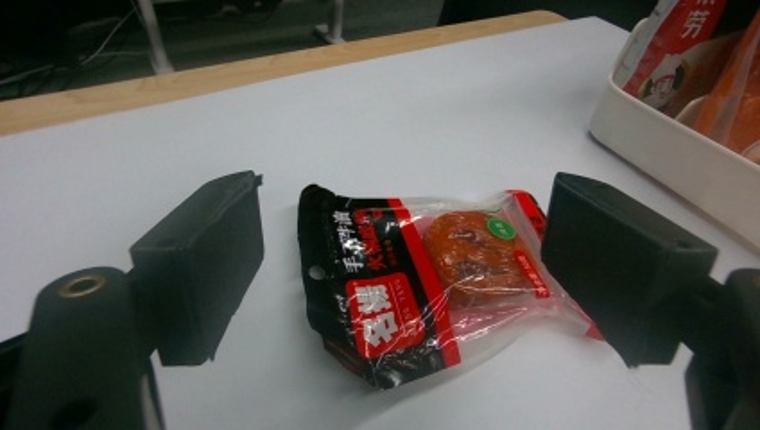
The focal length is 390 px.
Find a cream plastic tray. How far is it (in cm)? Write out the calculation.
Position in the image: (699, 169)
Endpoints: (668, 186), (702, 135)
Size in the image = √((702 − 668)² + (186 − 135)²) = 61 px
Actual size ≈ 4.3 cm
Depth = focal length × actual size ÷ size in the image = 390 × 4.3 ÷ 61 = 27.5 cm
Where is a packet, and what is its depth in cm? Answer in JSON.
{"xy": [425, 273], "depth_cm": 19.5}
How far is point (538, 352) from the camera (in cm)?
19.6
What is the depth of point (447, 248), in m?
0.208
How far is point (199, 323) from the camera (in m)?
0.073
